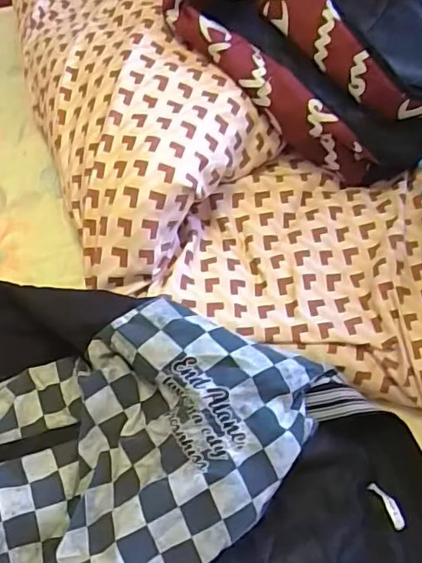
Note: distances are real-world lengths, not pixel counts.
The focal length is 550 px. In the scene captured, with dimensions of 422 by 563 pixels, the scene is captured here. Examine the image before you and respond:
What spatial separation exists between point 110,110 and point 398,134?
1.158ft

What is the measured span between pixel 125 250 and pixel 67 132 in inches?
8.38

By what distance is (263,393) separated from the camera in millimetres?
523

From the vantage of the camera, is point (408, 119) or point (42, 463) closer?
point (42, 463)

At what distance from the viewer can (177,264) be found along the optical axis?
647mm

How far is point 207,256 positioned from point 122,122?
186mm

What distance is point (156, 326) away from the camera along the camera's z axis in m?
0.55

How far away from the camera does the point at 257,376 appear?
0.52 metres

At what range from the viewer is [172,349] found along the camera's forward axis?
0.53 metres

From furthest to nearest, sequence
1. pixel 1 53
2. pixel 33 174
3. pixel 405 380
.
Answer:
pixel 1 53
pixel 33 174
pixel 405 380

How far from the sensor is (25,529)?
1.672 feet

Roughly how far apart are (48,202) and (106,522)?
47.9cm

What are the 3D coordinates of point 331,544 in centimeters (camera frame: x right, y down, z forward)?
(11.6, 25.4, 53.8)

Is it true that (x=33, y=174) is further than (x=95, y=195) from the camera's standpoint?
Yes

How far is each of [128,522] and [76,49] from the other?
60.9cm

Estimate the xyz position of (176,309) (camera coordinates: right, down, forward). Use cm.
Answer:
(-3.7, 2.9, 56.8)

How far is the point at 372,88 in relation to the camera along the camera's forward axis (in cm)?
65.9

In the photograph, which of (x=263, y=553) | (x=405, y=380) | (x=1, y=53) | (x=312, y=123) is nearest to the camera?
(x=263, y=553)

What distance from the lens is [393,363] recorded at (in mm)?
608

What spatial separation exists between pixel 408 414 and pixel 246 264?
9.77 inches

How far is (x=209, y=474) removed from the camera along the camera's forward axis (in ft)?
1.59

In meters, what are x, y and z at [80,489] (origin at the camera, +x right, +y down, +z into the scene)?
(-0.128, 0.204, 0.531)
